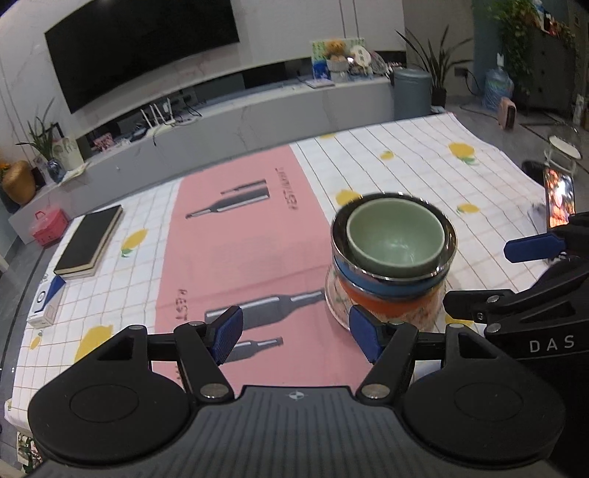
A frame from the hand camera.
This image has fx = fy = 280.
Farther one, the green bowl seen at (395, 235) or the orange bowl seen at (383, 308)?
=> The green bowl
Farther one, the dark book seen at (88, 241) or the blue bowl seen at (387, 289)?
=> The dark book
Farther one, the steel bowl seen at (447, 253) or the pink runner seen at (239, 239)?
=> The pink runner
Farther one, the spot at (303, 54) or the spot at (243, 254)?
=> The spot at (303, 54)
Farther one, the spot at (271, 395) or the spot at (366, 120)?
=> The spot at (366, 120)
